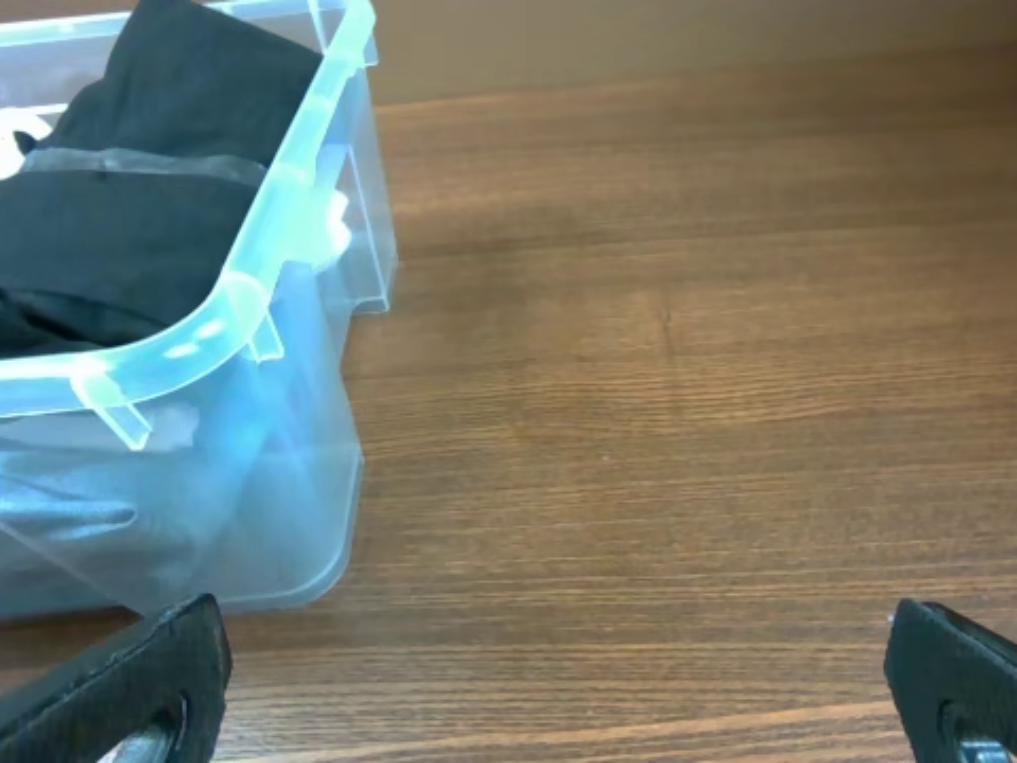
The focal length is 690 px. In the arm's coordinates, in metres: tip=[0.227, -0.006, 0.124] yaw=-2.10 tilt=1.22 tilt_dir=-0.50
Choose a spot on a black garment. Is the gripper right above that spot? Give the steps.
Black garment: pixel (68, 261)
Spot straight below the gripper: below the picture
Offset right in the picture ≈ -0.160 m
Offset up in the picture ≈ 0.130 m
Picture right, in the arm's axes = (cos(yaw), sin(yaw)) = (cos(-2.10), sin(-2.10)) = (-0.505, -0.863)
Picture up, in the arm's axes = (-sin(yaw), cos(yaw)) = (0.863, -0.505)
Move = offset right · picture right + offset up · picture up = -0.160 · (-0.505, -0.863) + 0.130 · (0.863, -0.505) = (0.193, 0.072) m
New position = tip + move = (0.227, -0.006) + (0.193, 0.072) = (0.420, 0.066) m
Distance to move = √(0.193² + 0.072²) = 0.206 m
Lined up (within 0.02 m)? 0.206 ≥ 0.02, so no
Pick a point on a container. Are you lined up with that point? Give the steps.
Container: pixel (130, 475)
Spot straight below the gripper: below the picture
Offset right in the picture ≈ -0.127 m
Offset up in the picture ≈ 0.071 m
Picture right, in the arm's axes = (cos(yaw), sin(yaw)) = (cos(-2.10), sin(-2.10)) = (-0.505, -0.863)
Picture up, in the arm's axes = (-sin(yaw), cos(yaw)) = (0.863, -0.505)
Move = offset right · picture right + offset up · picture up = -0.127 · (-0.505, -0.863) + 0.071 · (0.863, -0.505) = (0.125, 0.074) m
New position = tip + move = (0.227, -0.006) + (0.125, 0.074) = (0.352, 0.068) m
Distance to move = √(0.125² + 0.074²) = 0.145 m
Lined up (within 0.02 m)? 0.145 ≥ 0.02, so no
